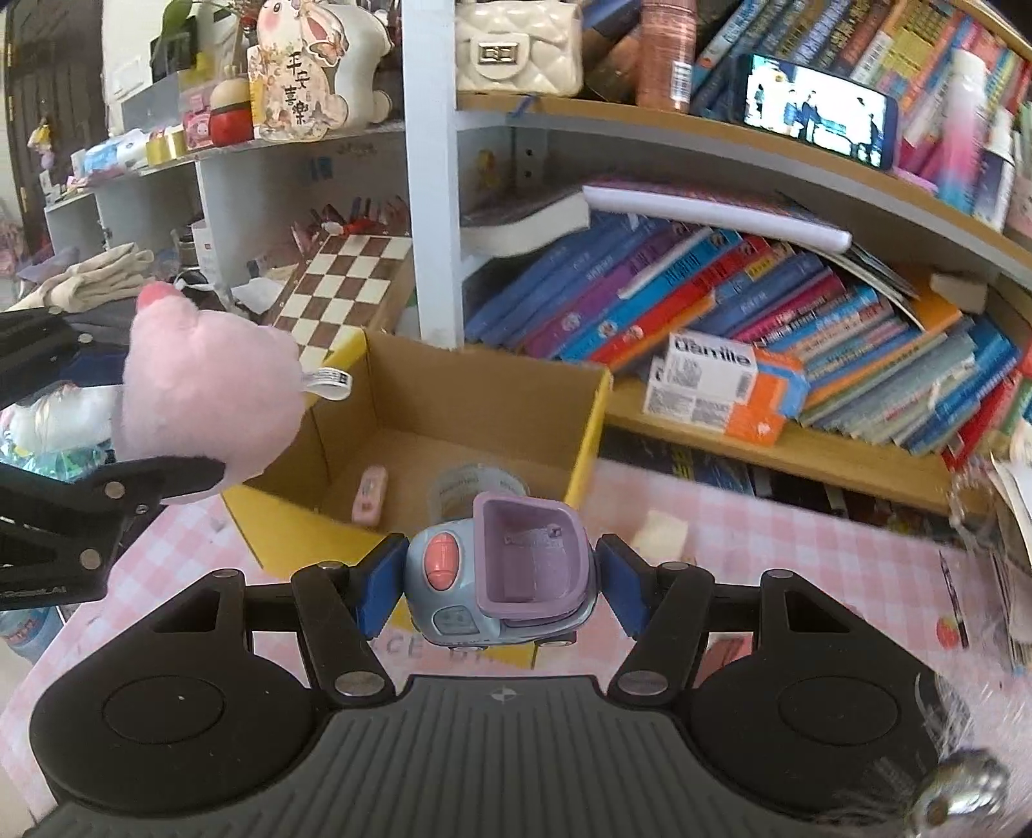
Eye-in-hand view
Question: Taking x to grow rightward, would the offset dx = x_object - x_centre for the plush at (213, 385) be positive or negative?
Answer: Negative.

Question: Suppose the photo fades out column by column, beginning on the right. Is the plush gone before the middle of the picture?
Answer: No.

